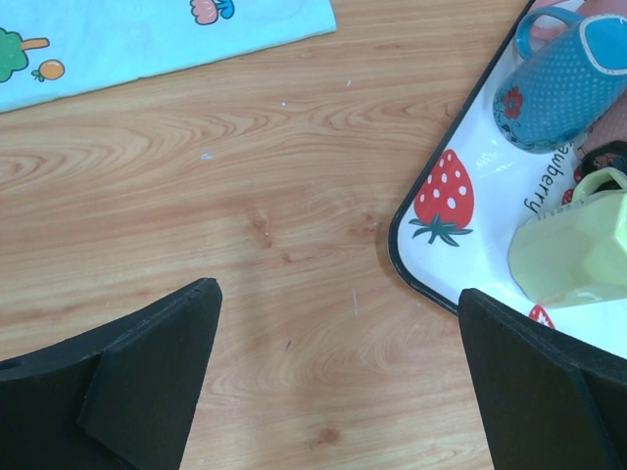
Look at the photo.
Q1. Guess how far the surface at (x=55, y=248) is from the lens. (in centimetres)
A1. 33.9 cm

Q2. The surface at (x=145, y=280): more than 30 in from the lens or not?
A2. no

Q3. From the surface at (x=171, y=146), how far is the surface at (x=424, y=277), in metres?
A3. 0.239 m

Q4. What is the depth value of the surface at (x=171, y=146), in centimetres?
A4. 36.5 cm

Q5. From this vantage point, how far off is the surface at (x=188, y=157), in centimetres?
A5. 36.4 cm

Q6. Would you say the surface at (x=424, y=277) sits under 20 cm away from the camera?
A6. no

